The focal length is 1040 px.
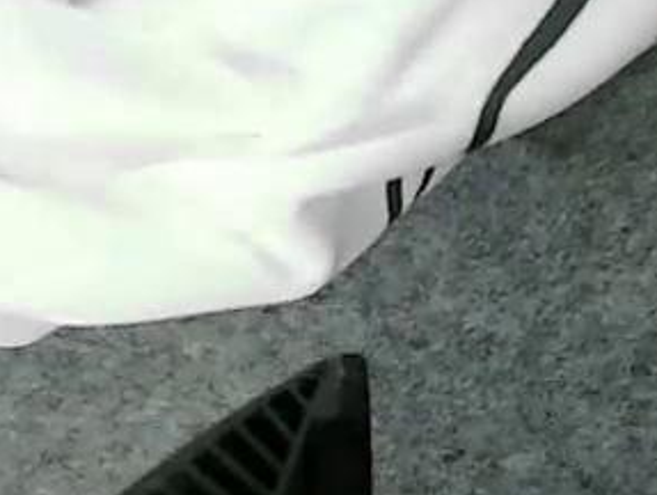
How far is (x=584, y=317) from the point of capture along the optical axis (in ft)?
0.56

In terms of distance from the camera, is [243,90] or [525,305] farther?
[525,305]

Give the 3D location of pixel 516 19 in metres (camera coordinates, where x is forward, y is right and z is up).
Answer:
(0.107, 0.020, 0.024)

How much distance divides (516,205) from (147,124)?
0.209 feet

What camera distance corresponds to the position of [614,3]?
10.5cm

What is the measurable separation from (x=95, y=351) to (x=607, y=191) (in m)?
0.09

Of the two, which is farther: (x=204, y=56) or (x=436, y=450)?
(x=436, y=450)

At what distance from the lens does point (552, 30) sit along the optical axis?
10.7 cm

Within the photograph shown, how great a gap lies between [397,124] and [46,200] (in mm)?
41

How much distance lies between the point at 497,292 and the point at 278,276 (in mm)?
58

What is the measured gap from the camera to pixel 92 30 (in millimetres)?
118

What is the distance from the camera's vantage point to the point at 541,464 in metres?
0.19

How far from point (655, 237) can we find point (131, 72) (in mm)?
87

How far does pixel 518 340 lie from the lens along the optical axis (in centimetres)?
17.5

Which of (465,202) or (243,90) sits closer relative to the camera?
(243,90)

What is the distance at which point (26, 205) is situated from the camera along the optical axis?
0.394ft

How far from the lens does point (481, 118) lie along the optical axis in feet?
0.36

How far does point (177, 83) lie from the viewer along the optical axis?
0.389 feet

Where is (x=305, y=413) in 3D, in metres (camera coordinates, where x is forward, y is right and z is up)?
(0.115, -0.002, -0.018)

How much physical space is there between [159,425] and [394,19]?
108mm

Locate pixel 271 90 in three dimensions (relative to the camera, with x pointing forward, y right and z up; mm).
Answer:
(117, -6, 18)
